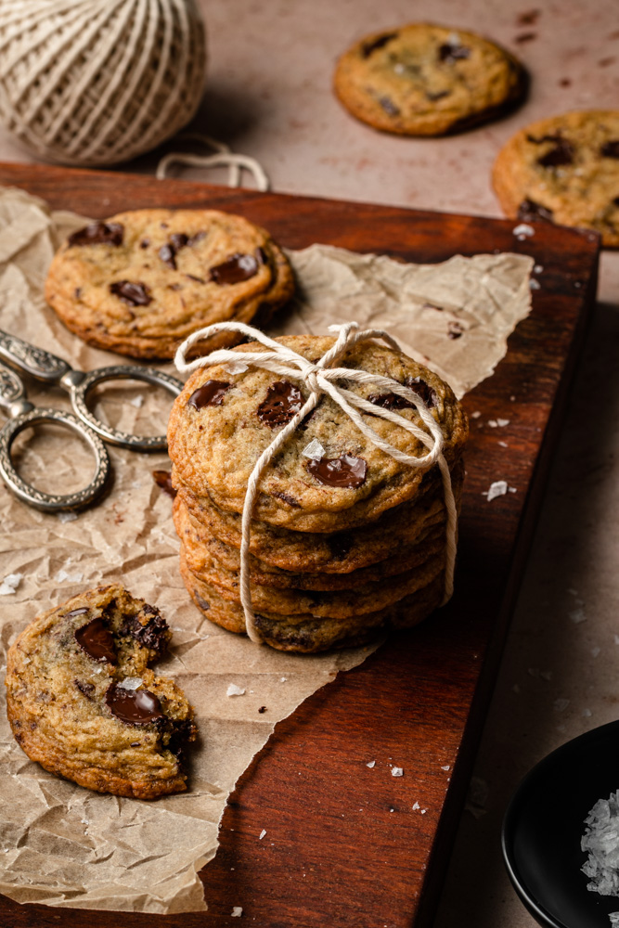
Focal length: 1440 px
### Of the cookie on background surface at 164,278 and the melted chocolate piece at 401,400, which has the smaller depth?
The melted chocolate piece

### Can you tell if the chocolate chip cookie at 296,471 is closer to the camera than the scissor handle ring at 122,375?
Yes

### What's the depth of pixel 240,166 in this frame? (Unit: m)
0.608m

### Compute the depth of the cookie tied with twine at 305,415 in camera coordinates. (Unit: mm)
356mm

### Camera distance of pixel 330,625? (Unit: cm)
37.1cm

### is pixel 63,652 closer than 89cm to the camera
Yes

